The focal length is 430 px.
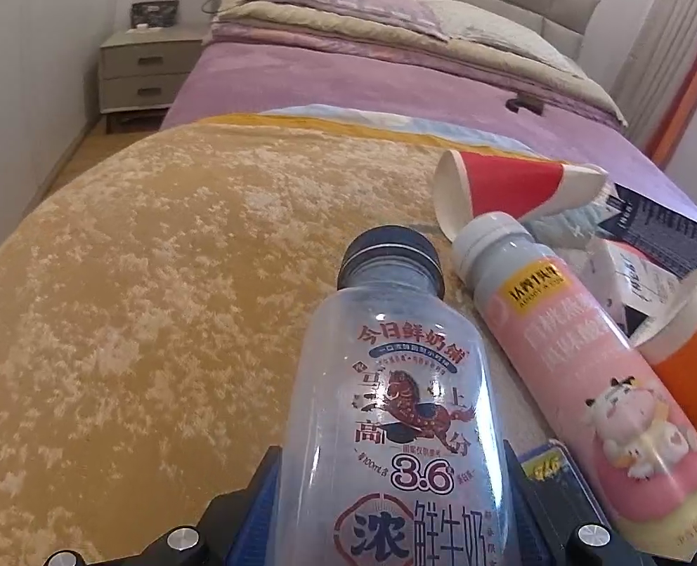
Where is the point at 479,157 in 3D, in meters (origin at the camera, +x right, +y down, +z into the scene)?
(0.063, -0.064, 0.203)

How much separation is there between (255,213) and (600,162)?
124.5 cm

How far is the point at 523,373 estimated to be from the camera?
0.529 feet

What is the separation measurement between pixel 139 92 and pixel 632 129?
102.23 inches

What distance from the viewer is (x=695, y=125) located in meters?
1.698

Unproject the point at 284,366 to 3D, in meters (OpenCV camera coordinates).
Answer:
(-0.025, 0.031, 0.161)

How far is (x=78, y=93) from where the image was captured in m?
1.474

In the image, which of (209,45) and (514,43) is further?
(514,43)

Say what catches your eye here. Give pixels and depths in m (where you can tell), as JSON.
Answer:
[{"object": "yellow rug", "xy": [124, 373], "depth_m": 0.145}, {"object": "clear bottle", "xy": [398, 500]}]

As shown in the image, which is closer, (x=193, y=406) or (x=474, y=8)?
(x=193, y=406)

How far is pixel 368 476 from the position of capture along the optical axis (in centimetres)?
8.0

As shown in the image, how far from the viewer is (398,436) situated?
86 mm

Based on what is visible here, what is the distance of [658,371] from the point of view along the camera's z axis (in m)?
0.137

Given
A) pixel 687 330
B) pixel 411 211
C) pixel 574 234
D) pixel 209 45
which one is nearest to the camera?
pixel 687 330

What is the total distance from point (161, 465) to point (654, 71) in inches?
110.65

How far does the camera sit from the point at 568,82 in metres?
1.506

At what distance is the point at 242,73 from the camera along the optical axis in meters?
0.965
